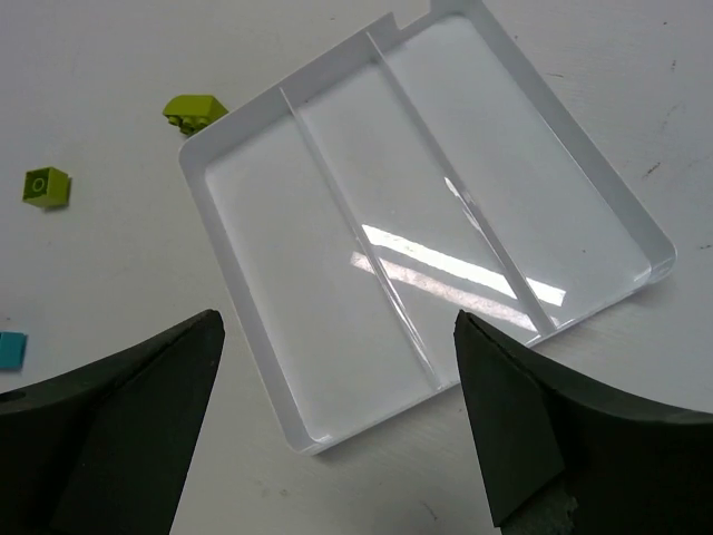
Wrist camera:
The Euclidean distance from the white tray located at x=412, y=181 to the lime green lego located at x=189, y=112 measures 199 mm.
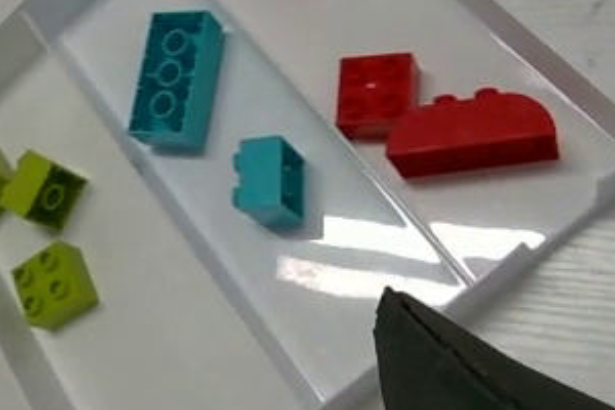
The Euclidean distance from the small red lego located at x=380, y=85 to the tray located at x=224, y=343 measures 132 mm.
